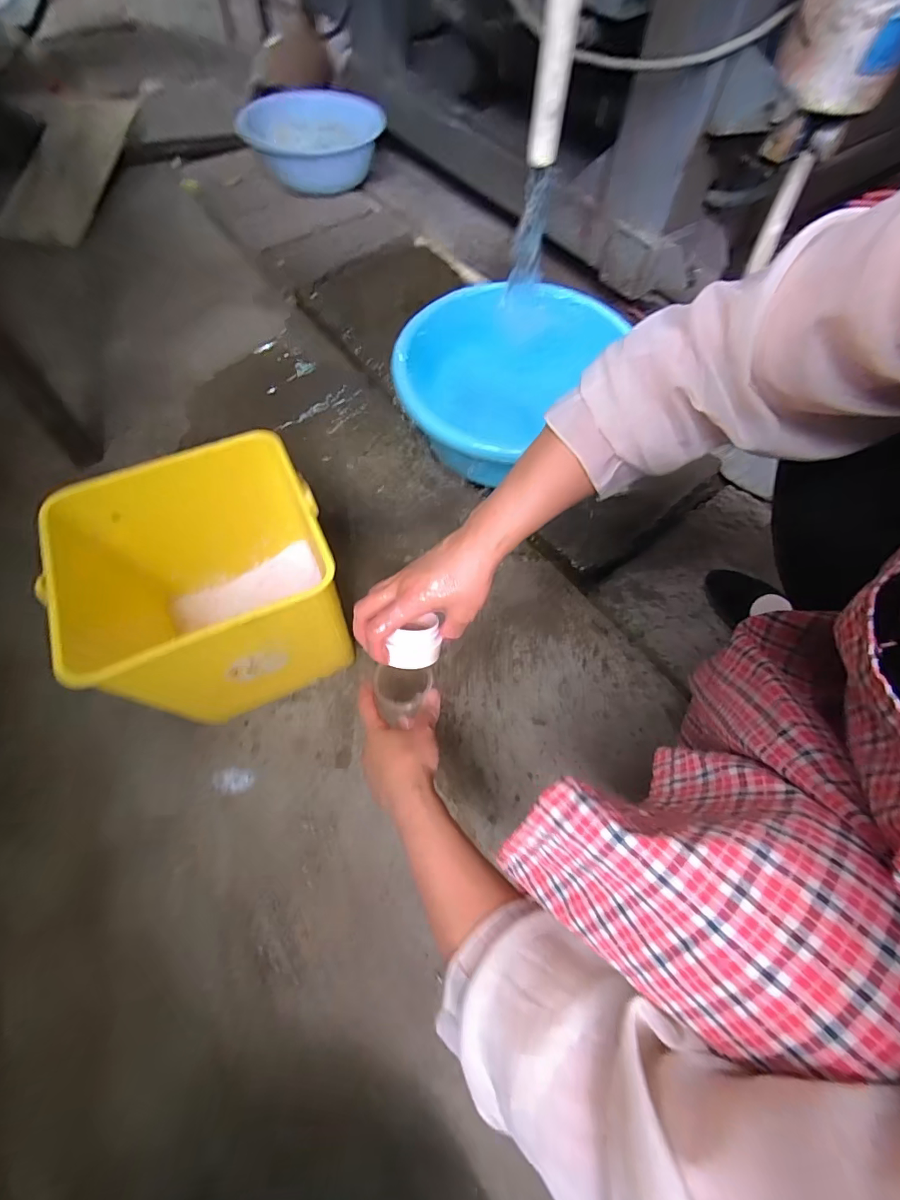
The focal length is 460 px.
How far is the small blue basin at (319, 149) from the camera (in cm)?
113.3
